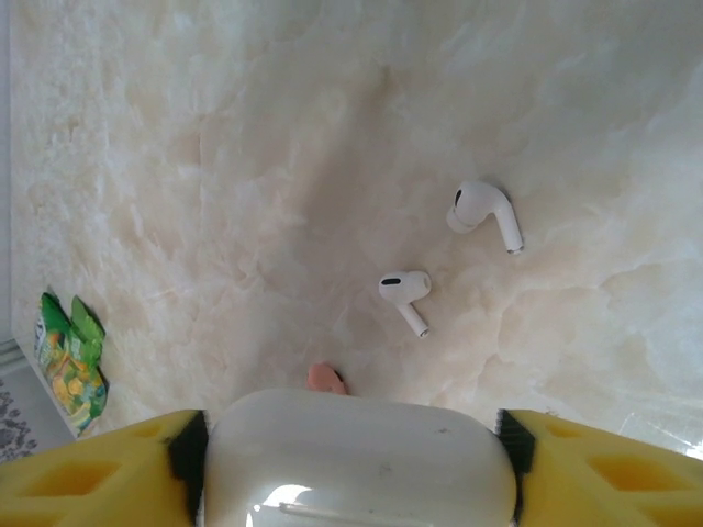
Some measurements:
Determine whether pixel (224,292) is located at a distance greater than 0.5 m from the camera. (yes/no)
No
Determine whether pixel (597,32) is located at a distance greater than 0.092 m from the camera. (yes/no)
Yes
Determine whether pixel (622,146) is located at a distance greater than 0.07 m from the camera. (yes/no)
Yes
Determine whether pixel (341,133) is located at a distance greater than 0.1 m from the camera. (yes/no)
Yes
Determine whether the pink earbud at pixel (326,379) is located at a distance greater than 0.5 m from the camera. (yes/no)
No
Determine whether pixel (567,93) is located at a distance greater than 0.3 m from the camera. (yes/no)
No
